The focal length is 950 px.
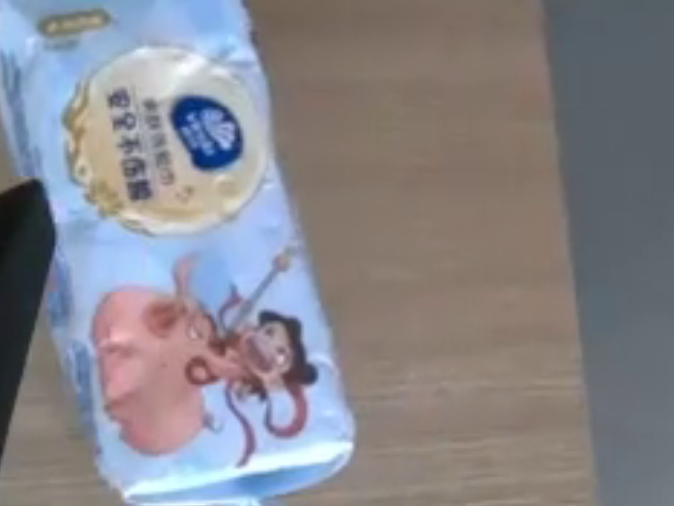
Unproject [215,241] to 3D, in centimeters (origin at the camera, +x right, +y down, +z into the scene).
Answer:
(-3.5, -0.3, 26.7)

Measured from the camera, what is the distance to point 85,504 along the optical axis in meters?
0.35

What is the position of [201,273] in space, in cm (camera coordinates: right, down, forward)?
(-3.9, 0.6, 26.4)

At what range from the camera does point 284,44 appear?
1.273 feet

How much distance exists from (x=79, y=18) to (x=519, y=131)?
0.21 meters

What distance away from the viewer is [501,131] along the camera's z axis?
1.338 ft

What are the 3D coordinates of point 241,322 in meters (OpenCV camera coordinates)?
(-0.028, 0.020, 0.265)

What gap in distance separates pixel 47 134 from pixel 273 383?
0.10 meters

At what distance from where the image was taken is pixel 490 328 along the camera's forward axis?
393 mm

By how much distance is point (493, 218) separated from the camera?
0.40m

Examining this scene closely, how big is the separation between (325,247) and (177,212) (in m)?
0.12

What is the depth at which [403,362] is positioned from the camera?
1.252ft

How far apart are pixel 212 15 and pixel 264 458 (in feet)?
0.43

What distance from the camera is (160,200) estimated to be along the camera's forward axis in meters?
0.26

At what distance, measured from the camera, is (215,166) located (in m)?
0.27

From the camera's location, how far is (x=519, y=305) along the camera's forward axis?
398 millimetres
